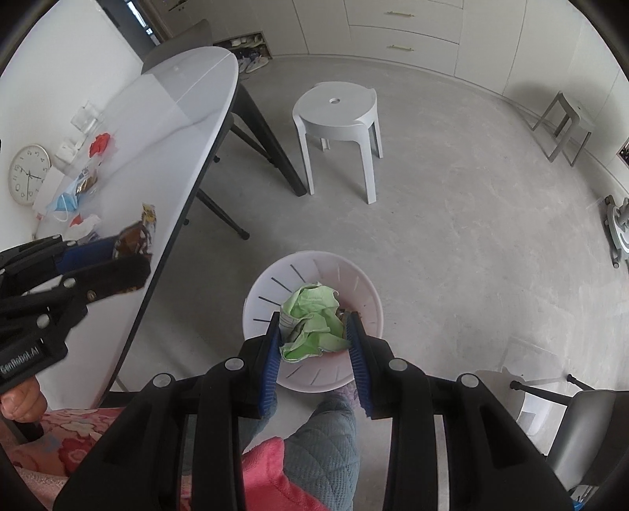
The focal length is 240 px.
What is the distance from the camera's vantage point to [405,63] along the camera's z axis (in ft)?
4.19

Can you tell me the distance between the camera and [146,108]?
1.362 feet

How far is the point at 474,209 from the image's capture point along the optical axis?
92.3 cm

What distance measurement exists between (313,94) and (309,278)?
0.67 m

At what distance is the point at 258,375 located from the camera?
74 millimetres

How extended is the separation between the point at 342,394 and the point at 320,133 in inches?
35.35

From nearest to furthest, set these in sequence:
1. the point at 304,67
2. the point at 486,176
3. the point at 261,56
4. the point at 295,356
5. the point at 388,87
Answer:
the point at 295,356
the point at 486,176
the point at 388,87
the point at 304,67
the point at 261,56

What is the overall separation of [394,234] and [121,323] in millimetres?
963

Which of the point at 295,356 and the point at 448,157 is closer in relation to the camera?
the point at 295,356

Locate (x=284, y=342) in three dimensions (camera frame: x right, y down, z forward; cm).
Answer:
(-1.3, 3.8, 10.6)

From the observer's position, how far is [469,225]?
91.0 centimetres

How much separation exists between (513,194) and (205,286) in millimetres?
1623

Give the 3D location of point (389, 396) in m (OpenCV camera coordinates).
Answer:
(0.024, 0.044, 0.066)

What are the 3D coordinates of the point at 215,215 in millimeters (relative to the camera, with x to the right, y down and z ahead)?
(-522, -233, 1201)

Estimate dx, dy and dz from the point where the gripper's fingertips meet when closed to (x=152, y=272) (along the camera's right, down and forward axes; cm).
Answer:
(-19.3, -2.0, 11.3)

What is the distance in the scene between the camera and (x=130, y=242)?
120 mm

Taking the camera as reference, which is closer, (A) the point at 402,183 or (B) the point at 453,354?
(B) the point at 453,354

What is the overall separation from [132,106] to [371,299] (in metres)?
0.85

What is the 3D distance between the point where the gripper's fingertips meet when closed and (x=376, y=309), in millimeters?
294

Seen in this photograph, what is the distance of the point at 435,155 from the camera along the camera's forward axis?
104.7cm

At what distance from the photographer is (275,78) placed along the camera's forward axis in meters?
1.54

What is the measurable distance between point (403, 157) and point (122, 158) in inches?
45.45

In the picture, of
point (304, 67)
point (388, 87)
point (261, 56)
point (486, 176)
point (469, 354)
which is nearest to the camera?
point (469, 354)

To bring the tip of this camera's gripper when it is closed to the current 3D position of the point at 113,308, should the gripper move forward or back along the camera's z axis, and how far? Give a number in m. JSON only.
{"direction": "forward", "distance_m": 0.112}

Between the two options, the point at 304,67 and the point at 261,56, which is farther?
the point at 261,56

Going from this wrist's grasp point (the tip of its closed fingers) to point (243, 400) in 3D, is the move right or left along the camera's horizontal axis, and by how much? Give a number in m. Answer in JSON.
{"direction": "left", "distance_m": 0.023}

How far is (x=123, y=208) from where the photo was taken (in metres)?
0.29
